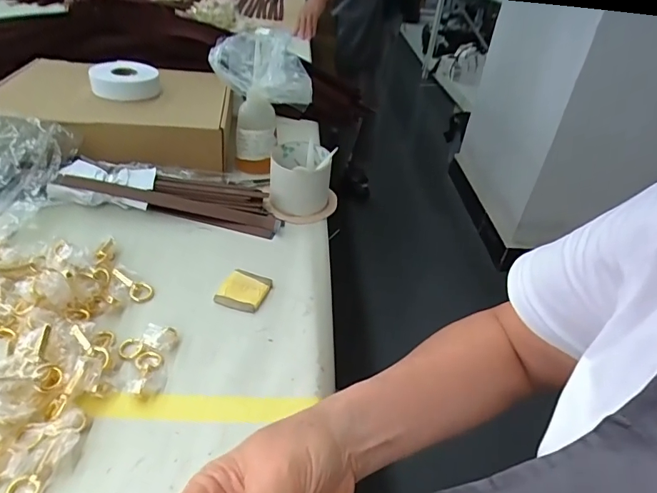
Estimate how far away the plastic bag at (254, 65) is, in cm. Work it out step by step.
Edge pixels: (208, 56), (311, 83)
True size ≈ 14.4 cm
Size in pixels = √((311 − 208)² + (83 − 56)²) = 106 px
Focal length ≈ 460 px
Depth = focal length × true size ÷ size in pixels = 460 × 14.4 ÷ 106 = 62.5 cm
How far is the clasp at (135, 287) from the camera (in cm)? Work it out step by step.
Edge pixels: (112, 273), (154, 294)
True size ≈ 4.8 cm
Size in pixels = √((154 − 112)² + (294 − 273)²) = 47 px
Depth = focal length × true size ÷ size in pixels = 460 × 4.8 ÷ 47 = 47.0 cm
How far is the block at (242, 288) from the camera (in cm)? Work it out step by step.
Edge pixels: (221, 283), (266, 297)
True size ≈ 5.0 cm
Size in pixels = √((266 − 221)² + (297 − 283)²) = 47 px
Depth = focal length × true size ÷ size in pixels = 460 × 5.0 ÷ 47 = 48.9 cm
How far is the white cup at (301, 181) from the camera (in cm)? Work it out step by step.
Edge pixels: (303, 141), (303, 219)
True size ≈ 10.6 cm
Size in pixels = 219 − 141 = 78 px
Depth = focal length × true size ÷ size in pixels = 460 × 10.6 ÷ 78 = 62.5 cm
